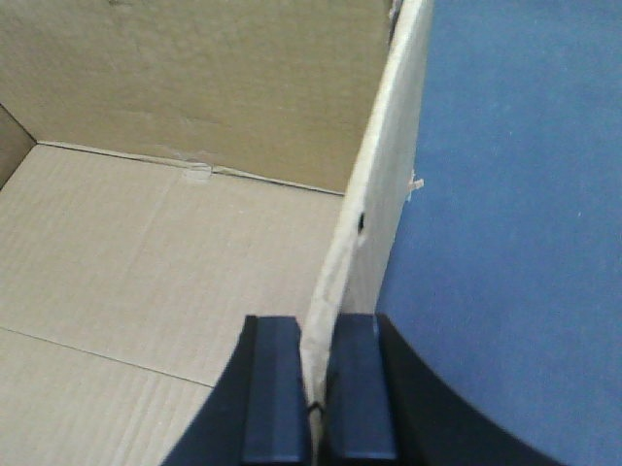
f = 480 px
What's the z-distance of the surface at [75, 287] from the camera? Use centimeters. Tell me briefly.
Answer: Around 32.5 cm.
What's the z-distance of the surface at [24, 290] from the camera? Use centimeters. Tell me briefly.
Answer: Around 32.8 cm.
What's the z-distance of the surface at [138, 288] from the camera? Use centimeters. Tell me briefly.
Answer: Around 31.9 cm.
